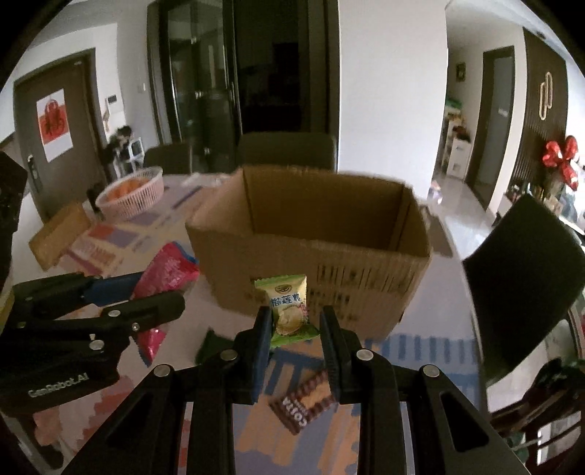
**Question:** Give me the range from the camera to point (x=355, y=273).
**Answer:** 181 mm

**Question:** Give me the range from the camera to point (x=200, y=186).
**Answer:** 645 mm

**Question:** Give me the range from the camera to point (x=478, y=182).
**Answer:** 2376 mm

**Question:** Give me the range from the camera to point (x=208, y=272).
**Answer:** 246 mm

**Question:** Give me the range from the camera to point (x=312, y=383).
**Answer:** 215 mm

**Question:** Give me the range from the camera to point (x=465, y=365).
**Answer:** 207 mm

